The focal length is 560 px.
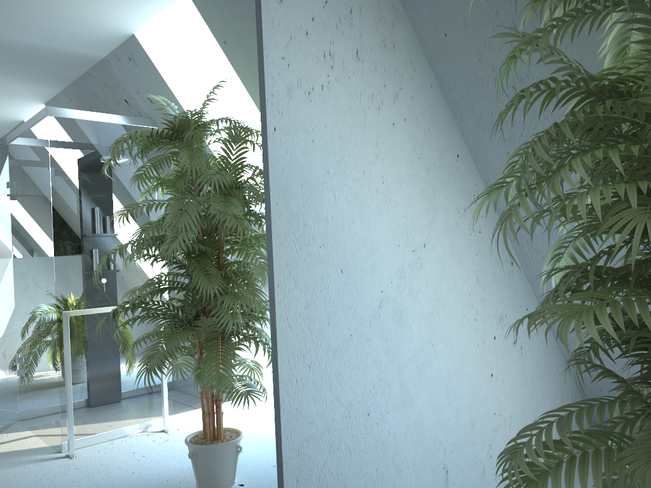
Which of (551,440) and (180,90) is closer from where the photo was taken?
(551,440)

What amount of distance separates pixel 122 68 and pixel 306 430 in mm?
1202

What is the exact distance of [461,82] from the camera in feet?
7.44

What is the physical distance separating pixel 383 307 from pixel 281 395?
53 cm

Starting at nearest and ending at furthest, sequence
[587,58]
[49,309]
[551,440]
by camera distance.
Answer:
[551,440]
[49,309]
[587,58]

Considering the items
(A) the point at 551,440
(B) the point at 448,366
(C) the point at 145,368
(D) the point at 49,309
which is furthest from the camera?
(B) the point at 448,366

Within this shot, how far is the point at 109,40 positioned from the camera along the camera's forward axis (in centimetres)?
145

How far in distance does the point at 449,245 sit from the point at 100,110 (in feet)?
4.80

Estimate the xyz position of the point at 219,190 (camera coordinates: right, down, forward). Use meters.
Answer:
(-0.31, -0.16, 1.65)

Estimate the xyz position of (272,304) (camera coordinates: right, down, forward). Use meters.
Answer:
(-0.17, 0.19, 1.76)

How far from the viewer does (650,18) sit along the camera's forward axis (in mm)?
1463

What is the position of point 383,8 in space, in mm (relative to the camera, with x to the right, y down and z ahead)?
(217, -890, 2129)

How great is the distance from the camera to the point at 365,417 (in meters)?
1.98

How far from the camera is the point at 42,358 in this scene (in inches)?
51.8

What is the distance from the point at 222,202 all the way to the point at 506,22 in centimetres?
121

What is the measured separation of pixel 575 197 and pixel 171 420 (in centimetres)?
115

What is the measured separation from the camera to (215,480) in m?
1.60

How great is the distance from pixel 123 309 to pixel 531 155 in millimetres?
1048

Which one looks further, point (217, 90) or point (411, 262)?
point (411, 262)

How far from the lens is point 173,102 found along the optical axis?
156cm

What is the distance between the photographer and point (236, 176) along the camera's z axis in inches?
66.5

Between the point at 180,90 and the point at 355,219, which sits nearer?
the point at 180,90

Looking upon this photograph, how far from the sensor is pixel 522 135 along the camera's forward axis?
2261 mm
